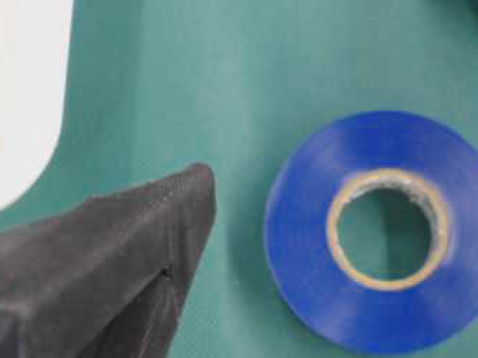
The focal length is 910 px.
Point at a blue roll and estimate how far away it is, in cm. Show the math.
Location: (376, 149)
Edge pixels: (386, 112), (386, 353)
Apparent span = 353 - 112 = 241 px
True span: about 7.2 cm
Distance = focal length * true span / apparent span = 910 * 7.2 / 241 = 27.2 cm
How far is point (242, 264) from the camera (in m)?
0.28
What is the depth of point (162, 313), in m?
0.14
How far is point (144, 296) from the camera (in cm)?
14.1
